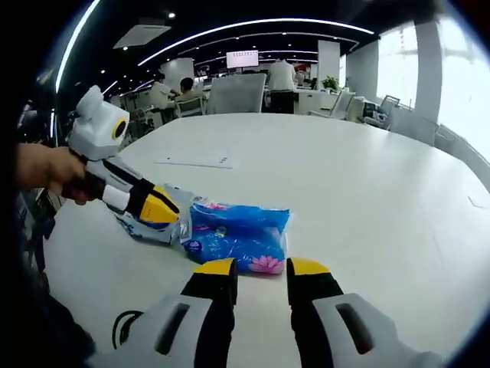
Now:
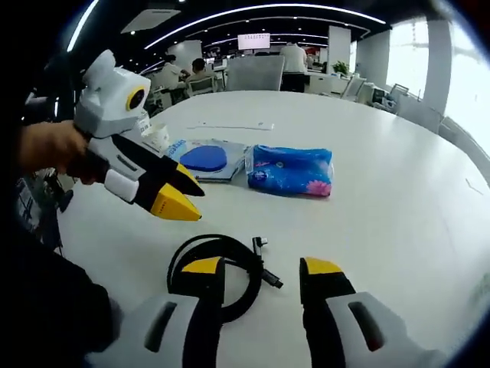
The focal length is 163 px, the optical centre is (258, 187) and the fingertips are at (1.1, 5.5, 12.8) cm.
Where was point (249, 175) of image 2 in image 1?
[183, 244]
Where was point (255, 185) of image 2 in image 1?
[192, 257]
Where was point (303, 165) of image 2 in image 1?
[249, 232]
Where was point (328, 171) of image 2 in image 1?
[281, 239]
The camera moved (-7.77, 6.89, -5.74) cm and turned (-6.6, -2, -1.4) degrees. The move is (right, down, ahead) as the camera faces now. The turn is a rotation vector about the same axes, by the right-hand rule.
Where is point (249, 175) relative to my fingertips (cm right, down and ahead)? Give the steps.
In image 1: (183, 244)
Lens distortion: too large to triangulate
Estimated depth ≈ 25.9 cm
Right of the camera = (x - centre x) · depth / focal length = (249 - 258) · 25.9 / 163 = -1.4 cm
Down from the camera = (y - centre y) · depth / focal length = (175 - 187) · 25.9 / 163 = -1.9 cm
Offset = (right, down, depth) - fingertips = (-1.4, -1.9, 25.9) - (1.1, 5.5, 12.8) = (-2.5, -7.4, 13.1) cm
Is that point where the fingertips would close? no
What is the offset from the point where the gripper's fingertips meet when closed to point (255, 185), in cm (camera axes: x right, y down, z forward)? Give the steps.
In image 1: (192, 257)
Lens distortion: too large to triangulate
Estimated depth ≈ 26.3 cm
Right of the camera = (x - centre x) · depth / focal length = (255 - 258) · 26.3 / 163 = -0.5 cm
Down from the camera = (y - centre y) · depth / focal length = (185 - 187) · 26.3 / 163 = -0.3 cm
Offset = (right, down, depth) - fingertips = (-0.5, -0.3, 26.3) - (1.1, 5.5, 12.8) = (-1.6, -5.8, 13.5) cm
Is that point where the fingertips would close? no
